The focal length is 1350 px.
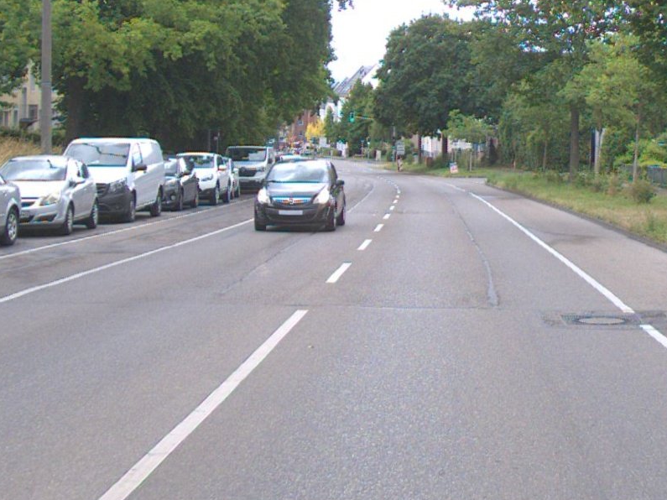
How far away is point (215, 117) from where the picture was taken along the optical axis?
2466 inches

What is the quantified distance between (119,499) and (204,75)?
52413 mm

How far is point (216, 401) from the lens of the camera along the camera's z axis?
881 cm

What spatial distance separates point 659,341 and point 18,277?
915 cm

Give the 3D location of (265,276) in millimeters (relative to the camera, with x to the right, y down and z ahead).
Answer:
(-852, 318, 17649)

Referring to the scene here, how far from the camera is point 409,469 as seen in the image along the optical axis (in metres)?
6.94

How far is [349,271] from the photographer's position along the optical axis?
18527 millimetres

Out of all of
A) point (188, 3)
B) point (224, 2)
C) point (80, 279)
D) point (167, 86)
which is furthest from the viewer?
point (224, 2)

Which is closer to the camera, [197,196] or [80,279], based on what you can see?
[80,279]

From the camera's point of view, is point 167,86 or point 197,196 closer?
point 197,196

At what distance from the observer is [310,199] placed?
94.4ft

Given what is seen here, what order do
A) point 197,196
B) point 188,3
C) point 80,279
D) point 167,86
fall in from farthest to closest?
point 167,86, point 188,3, point 197,196, point 80,279

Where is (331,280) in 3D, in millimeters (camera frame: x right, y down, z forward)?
(-9, 363, 17062)

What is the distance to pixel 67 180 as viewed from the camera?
2856cm

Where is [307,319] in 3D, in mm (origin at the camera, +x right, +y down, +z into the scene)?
(-243, 630, 13291)

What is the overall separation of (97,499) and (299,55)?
67.5 m

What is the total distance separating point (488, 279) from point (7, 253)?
868 centimetres

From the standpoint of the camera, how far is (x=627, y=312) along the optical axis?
1381 cm

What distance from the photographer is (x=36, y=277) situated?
58.8ft

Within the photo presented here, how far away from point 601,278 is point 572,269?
5.40ft

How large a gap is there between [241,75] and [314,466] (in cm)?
5267

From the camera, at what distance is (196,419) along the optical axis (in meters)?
8.19
